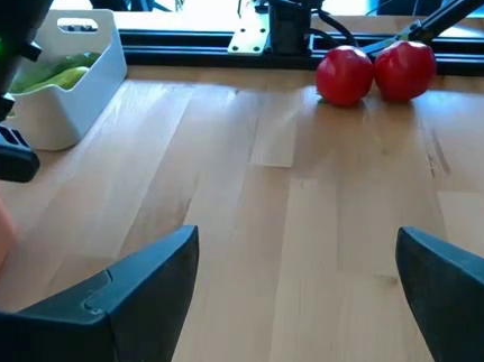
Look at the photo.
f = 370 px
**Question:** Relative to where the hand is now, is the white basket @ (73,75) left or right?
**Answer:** left

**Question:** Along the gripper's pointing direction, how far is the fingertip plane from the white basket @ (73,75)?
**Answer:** 33.6 centimetres

